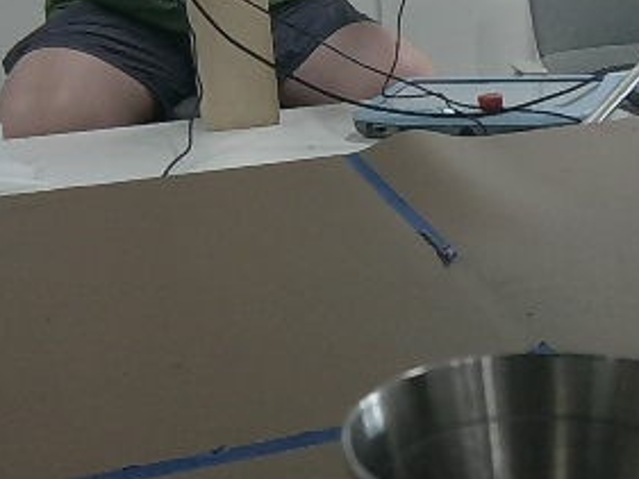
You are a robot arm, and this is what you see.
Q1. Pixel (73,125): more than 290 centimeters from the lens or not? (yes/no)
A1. no

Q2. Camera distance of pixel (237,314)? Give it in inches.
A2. approximately 19.8 inches

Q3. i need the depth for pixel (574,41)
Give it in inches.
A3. approximately 96.0 inches

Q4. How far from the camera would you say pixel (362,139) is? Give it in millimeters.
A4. approximately 1252 millimeters

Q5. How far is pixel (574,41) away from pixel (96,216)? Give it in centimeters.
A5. approximately 196.3 centimeters

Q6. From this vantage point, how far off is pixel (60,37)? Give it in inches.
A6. approximately 61.8 inches

